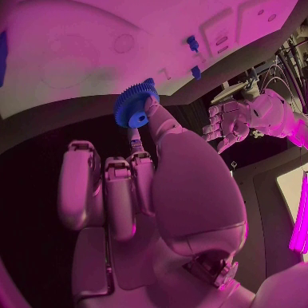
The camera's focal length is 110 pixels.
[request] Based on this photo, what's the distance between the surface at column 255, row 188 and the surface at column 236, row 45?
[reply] It comes to 260.7 cm.
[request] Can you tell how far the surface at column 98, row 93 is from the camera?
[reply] Somewhere near 15.3 cm.
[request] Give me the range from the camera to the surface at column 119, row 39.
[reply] I'd say 8.6 cm.
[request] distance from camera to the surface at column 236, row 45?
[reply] It's roughly 14.9 cm from the lens.
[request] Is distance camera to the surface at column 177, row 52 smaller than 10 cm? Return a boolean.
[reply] false
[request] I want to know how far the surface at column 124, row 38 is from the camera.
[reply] Somewhere near 8.7 cm.
